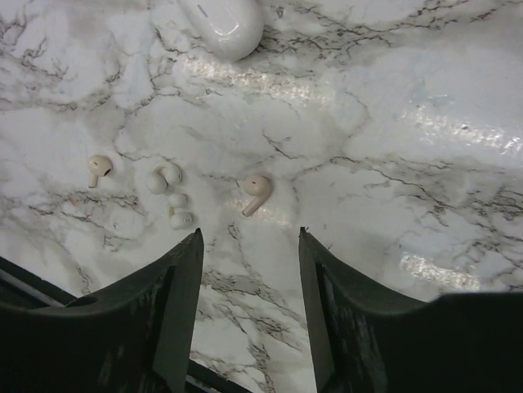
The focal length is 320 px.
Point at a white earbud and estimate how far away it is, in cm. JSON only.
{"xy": [166, 173], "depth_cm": 23.9}
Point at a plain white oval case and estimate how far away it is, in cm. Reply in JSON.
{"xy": [230, 24], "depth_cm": 19.2}
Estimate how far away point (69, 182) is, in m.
0.281
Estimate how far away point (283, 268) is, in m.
0.232
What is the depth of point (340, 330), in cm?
7.3
